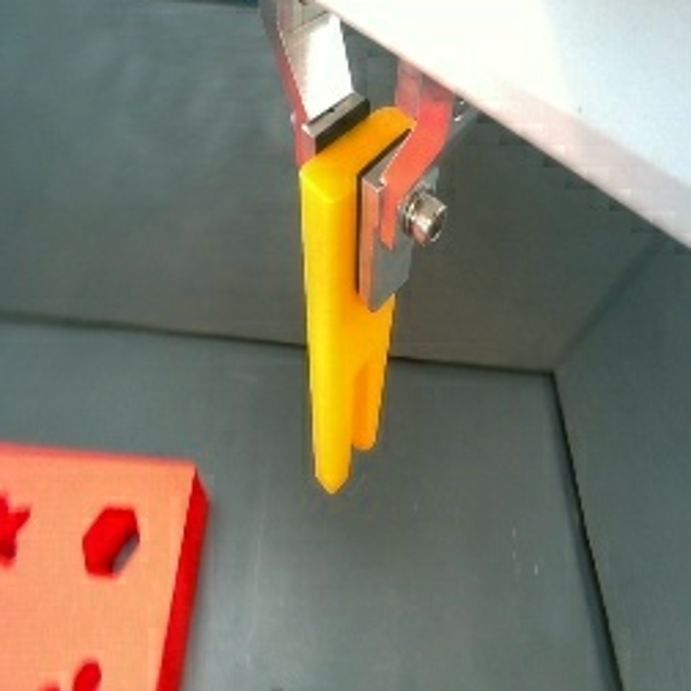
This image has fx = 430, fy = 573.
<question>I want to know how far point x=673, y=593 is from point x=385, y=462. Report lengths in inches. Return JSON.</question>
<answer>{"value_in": 7.9}</answer>
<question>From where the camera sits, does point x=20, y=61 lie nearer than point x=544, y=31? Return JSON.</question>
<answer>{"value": false}</answer>
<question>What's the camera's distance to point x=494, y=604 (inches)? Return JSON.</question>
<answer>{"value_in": 12.2}</answer>
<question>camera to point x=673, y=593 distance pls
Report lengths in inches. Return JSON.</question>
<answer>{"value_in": 11.2}</answer>
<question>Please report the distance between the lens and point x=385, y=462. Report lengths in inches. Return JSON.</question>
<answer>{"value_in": 13.8}</answer>
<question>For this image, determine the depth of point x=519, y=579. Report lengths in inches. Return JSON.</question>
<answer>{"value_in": 12.5}</answer>
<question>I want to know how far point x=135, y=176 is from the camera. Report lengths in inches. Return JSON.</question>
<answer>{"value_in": 14.1}</answer>
